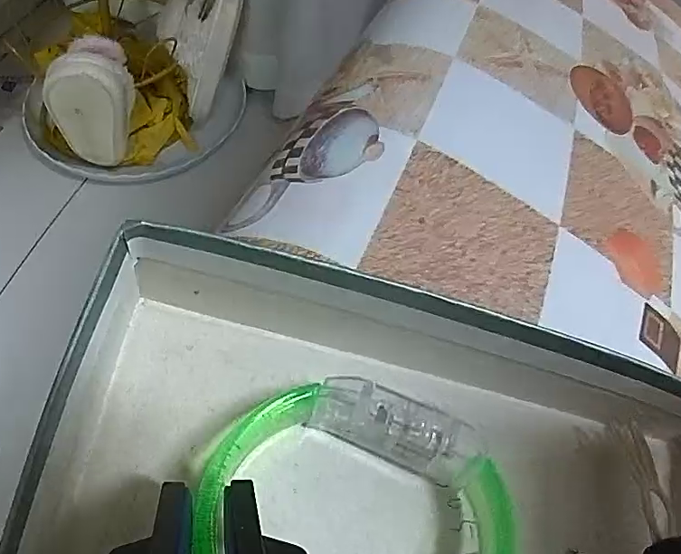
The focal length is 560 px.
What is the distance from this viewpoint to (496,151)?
22.1cm

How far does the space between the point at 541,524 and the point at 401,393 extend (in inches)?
2.33

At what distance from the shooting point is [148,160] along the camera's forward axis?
2.782 ft

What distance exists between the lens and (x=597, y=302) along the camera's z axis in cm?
19.8

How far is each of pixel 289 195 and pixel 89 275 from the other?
2.180ft

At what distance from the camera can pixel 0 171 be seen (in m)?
0.800

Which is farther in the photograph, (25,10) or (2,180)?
(25,10)

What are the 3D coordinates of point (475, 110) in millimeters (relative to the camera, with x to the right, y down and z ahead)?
(60, -71, 230)

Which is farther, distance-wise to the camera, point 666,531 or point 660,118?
point 660,118

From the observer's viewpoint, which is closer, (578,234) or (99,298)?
(99,298)

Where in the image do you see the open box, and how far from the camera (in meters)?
(114,316), 0.126 meters

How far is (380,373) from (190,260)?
0.062 m

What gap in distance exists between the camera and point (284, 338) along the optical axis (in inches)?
6.07

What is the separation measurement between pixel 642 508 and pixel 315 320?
129 millimetres

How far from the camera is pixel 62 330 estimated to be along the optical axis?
0.708 metres

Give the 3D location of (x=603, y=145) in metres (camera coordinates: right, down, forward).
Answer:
(0.131, -0.066, 0.248)

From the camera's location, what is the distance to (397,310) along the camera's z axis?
0.451 ft

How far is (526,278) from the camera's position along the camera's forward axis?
0.193m
